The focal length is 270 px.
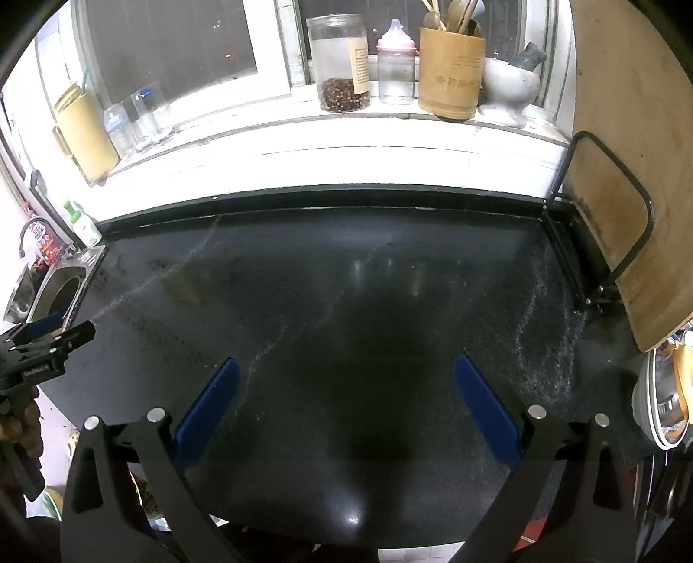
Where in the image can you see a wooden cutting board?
[660, 159]

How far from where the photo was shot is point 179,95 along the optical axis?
0.350m

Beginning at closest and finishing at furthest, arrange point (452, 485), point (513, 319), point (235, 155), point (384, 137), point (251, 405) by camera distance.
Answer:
point (452, 485) → point (251, 405) → point (513, 319) → point (384, 137) → point (235, 155)

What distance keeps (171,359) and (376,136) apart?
459 millimetres

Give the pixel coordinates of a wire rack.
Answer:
(607, 208)

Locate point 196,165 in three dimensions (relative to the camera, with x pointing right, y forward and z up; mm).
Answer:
(-290, 409, 227)

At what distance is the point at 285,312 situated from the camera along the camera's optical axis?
35.4 cm

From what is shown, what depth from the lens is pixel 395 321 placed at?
1.098 ft

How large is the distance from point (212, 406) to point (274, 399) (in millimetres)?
226

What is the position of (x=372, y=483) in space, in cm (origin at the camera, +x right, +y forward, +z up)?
(2.6, 22.5, -21.3)

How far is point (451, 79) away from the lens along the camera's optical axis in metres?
0.261

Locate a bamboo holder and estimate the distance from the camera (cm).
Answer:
[451,69], 24.9 cm

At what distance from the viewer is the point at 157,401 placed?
0.927 feet

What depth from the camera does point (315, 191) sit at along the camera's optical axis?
44.4 cm

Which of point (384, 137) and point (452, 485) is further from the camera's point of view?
point (384, 137)

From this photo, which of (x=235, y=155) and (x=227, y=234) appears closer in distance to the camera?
(x=235, y=155)

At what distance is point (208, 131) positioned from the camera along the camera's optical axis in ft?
1.235

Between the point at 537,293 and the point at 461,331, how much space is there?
0.510ft

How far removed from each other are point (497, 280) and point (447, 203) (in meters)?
0.167

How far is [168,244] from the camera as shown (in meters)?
0.465
